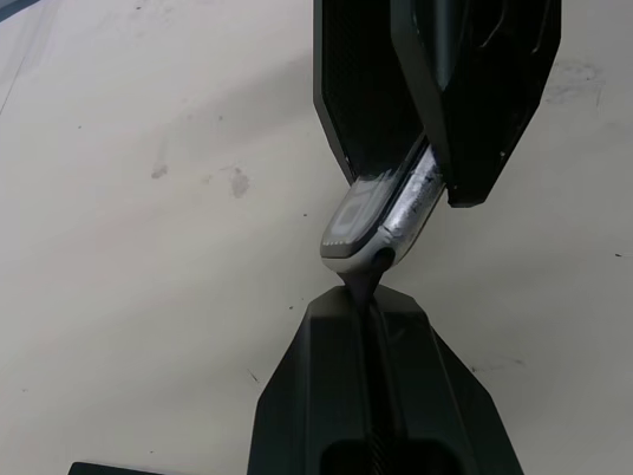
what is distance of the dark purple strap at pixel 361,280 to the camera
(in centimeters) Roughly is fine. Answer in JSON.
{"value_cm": 8}
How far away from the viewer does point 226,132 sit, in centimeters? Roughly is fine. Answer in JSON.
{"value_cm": 24}
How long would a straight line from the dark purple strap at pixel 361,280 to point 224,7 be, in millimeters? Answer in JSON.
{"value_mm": 315}
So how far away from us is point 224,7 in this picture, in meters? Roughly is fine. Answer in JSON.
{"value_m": 0.34}
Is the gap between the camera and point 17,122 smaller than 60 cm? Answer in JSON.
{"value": true}
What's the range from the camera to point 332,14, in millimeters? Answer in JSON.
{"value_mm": 103}
